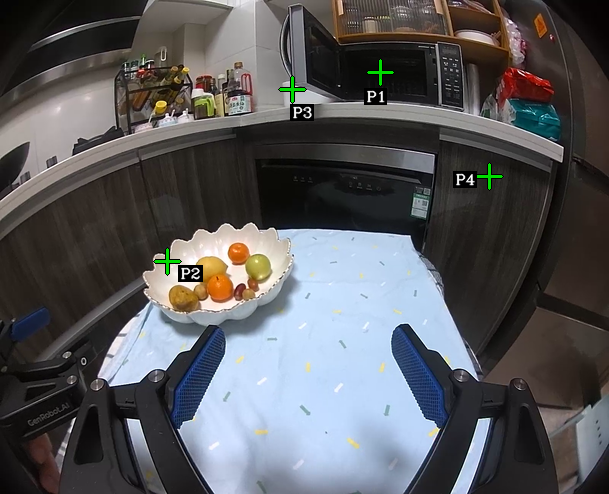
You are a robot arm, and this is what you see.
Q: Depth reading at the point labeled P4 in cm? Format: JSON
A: {"estimate_cm": 40.5}
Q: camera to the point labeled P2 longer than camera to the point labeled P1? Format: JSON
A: {"estimate": false}
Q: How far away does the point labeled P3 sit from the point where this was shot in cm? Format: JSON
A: {"estimate_cm": 76.5}
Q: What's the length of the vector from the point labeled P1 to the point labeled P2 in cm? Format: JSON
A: {"estimate_cm": 85.0}
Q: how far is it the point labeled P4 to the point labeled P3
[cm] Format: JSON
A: {"estimate_cm": 78.7}
